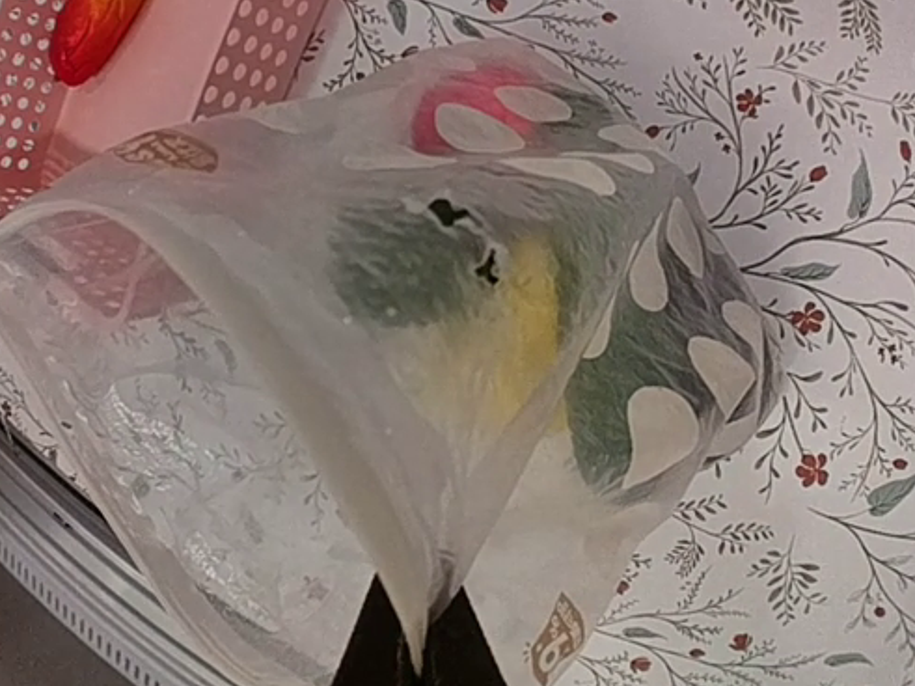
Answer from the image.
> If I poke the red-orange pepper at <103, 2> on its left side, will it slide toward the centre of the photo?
yes
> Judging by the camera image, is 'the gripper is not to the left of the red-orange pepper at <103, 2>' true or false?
true
